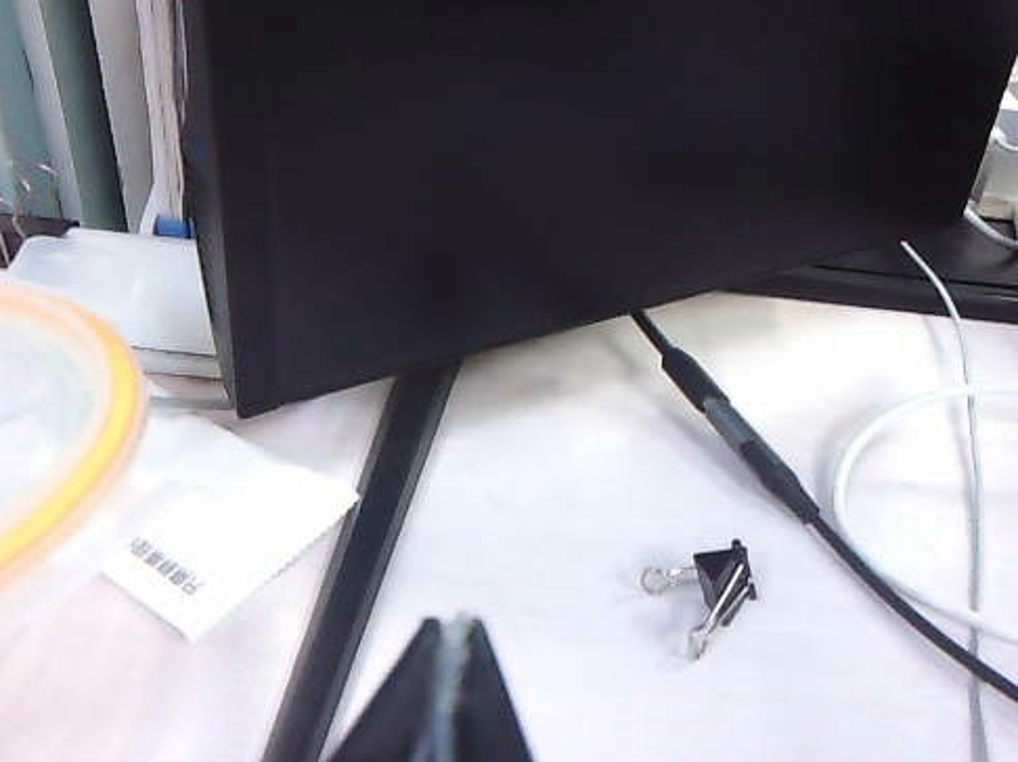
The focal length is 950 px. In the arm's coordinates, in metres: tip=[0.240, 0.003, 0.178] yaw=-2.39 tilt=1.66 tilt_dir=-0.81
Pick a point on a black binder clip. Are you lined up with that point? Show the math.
Black binder clip: pixel (704, 570)
Spot straight below the gripper: below the picture
Gap right in the picture ≈ 0.071 m
Gap up in the picture ≈ 0.165 m
Picture right, in the arm's axes = (cos(yaw), sin(yaw)) = (cos(-2.39), sin(-2.39)) = (-0.731, -0.683)
Picture up, in the arm's axes = (-sin(yaw), cos(yaw)) = (0.683, -0.731)
Move = gap right × picture right + gap up × picture up = 0.071 × (-0.731, -0.683) + 0.165 × (0.683, -0.731) = (0.061, -0.169) m
Goal = tip + move = (0.240, 0.003) + (0.061, -0.169) = (0.301, -0.166) m
Distance to move = √(0.061² + (-0.169)²) = 0.180 m
Lined up (within 0.02 m)? 0.180 ≥ 0.02, so no
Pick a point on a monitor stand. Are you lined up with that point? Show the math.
Monitor stand: pixel (363, 541)
Spot straight below the gripper: below the picture
Gap right in the picture ≈ -0.039 m
Gap up in the picture ≈ 0.180 m
Picture right, in the arm's axes = (cos(yaw), sin(yaw)) = (cos(-2.39), sin(-2.39)) = (-0.731, -0.683)
Picture up, in the arm's axes = (-sin(yaw), cos(yaw)) = (0.683, -0.731)
Move = gap right × picture right + gap up × picture up = -0.039 × (-0.731, -0.683) + 0.180 × (0.683, -0.731) = (0.151, -0.105) m
Goal = tip + move = (0.240, 0.003) + (0.151, -0.105) = (0.391, -0.102) m
Distance to move = √(0.151² + (-0.105)²) = 0.184 m
Lined up (within 0.02 m)? 0.184 ≥ 0.02, so no
